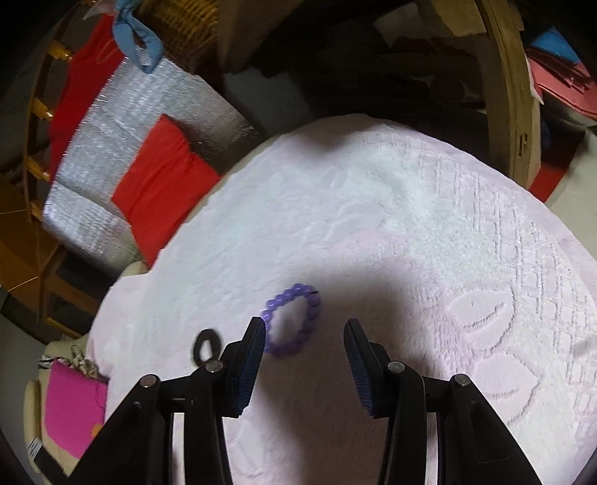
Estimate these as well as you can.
distance camera the spot at pixel (435, 254)
Measure in m. Answer: 0.134 m
Find the depth of the spot at pixel (451, 121). Measure in m. Answer: 0.306 m
I want to know how far the spot at pixel (287, 291) is from the camera. Measure in m. Answer: 0.184 m
How far off is the spot at pixel (409, 359) from the spot at pixel (451, 121)? Measure in m. Answer: 0.438 m
Is the spot at pixel (409, 359) less than 0.25 m away from where the picture was taken? Answer: yes
